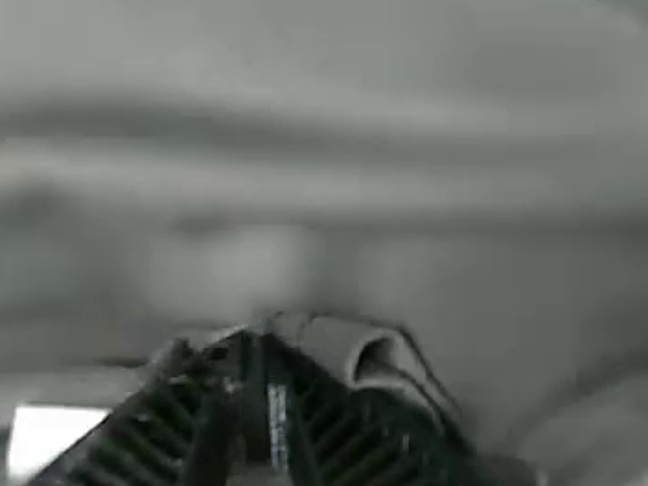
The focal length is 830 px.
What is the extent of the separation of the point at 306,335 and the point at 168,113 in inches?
1.59

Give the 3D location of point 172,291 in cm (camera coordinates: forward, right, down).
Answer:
(13.6, -2.5, 0.8)

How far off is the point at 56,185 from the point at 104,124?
0.012m

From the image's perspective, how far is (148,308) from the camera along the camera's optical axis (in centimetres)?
13.8

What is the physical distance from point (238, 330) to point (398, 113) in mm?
43

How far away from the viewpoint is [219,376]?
11.9 centimetres

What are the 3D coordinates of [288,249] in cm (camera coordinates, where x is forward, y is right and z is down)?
(12.9, -0.6, 0.1)

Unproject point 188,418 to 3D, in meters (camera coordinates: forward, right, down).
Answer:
(0.108, -0.018, 0.023)

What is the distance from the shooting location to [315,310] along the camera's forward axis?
134mm

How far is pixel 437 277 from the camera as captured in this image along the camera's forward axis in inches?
5.08

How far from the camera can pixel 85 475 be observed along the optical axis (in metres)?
0.097

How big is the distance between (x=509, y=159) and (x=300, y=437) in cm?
4.9

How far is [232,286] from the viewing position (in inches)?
5.25

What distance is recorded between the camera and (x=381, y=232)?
0.126 metres

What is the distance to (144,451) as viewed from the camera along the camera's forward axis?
0.101 m

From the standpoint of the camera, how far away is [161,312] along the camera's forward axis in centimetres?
13.8

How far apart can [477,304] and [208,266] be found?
0.043 m
